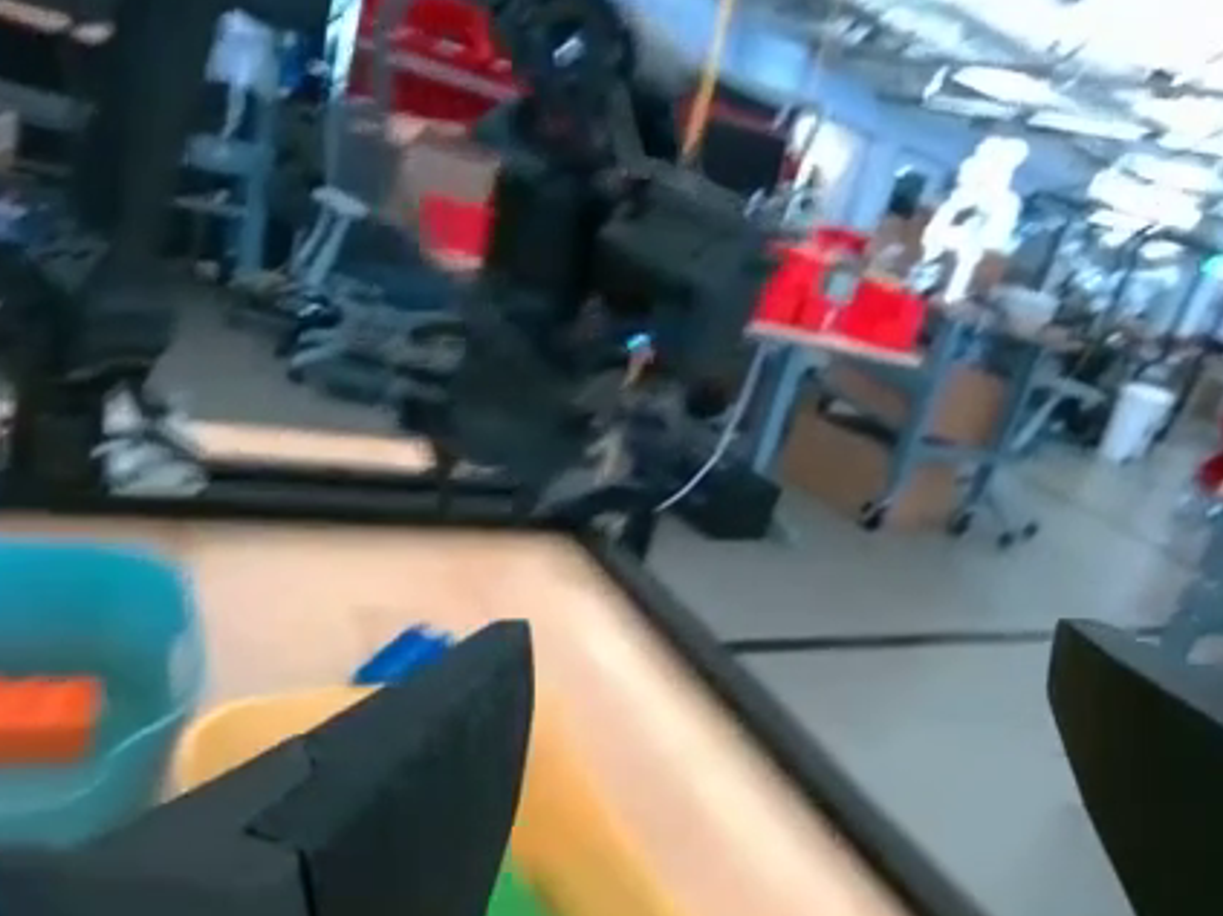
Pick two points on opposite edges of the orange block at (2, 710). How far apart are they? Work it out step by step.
Physical size ≈ 3.4 cm
Edges: (1, 681), (4, 765)
Size in pixels = sqrt((4 - 1)^2 + (765 - 681)^2) = 84 px
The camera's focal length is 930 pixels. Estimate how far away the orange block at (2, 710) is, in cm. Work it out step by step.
Distance = focal length * physical size / size in pixels = 930 * 3.4 / 84 = 37.6 cm
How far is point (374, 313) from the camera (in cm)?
348.8
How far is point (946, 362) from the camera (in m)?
3.652
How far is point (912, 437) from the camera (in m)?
3.775
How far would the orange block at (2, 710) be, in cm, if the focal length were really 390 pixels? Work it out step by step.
Distance = focal length * physical size / size in pixels = 390 * 3.4 / 84 = 15.8 cm
